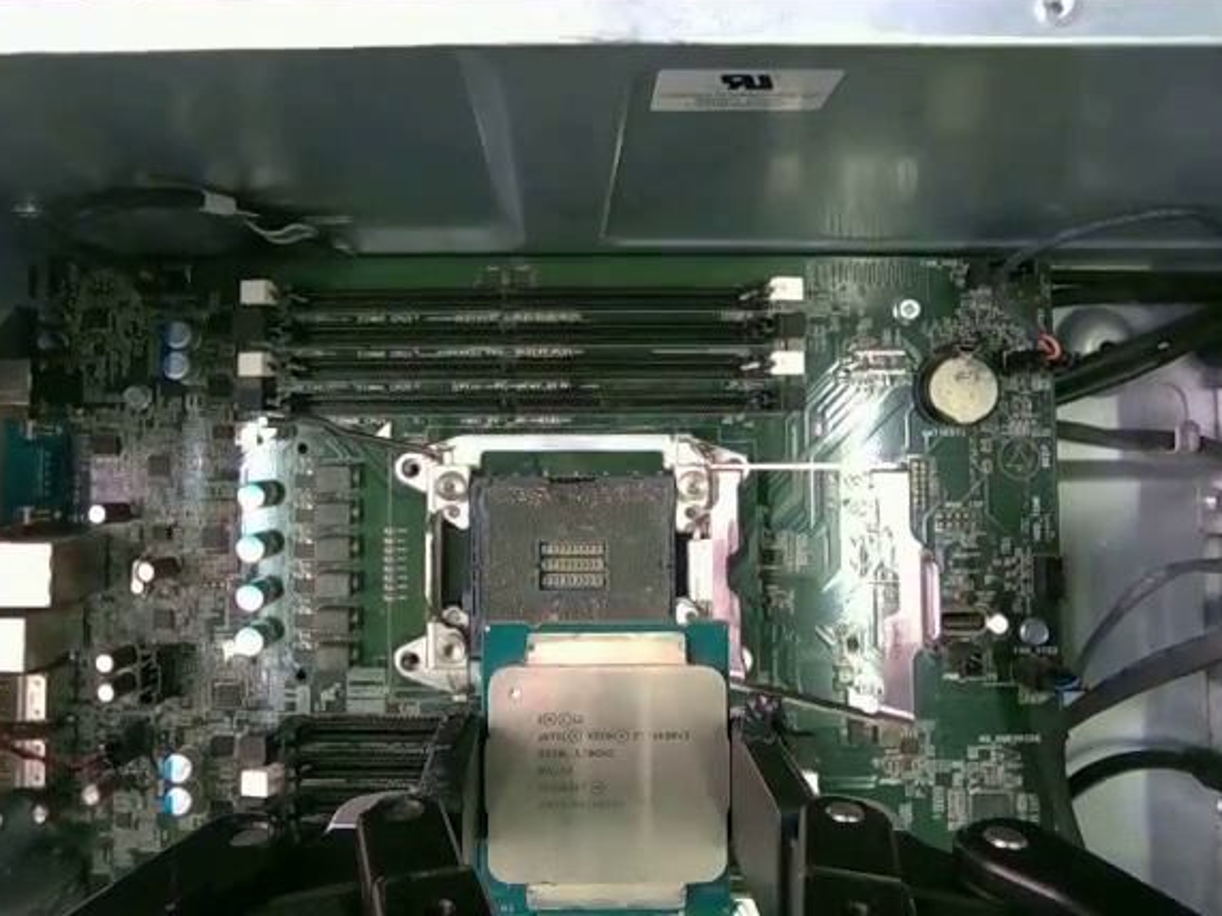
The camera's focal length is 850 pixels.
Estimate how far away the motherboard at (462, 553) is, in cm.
25.3
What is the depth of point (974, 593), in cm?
25.0
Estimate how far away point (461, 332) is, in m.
0.253
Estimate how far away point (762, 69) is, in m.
0.137
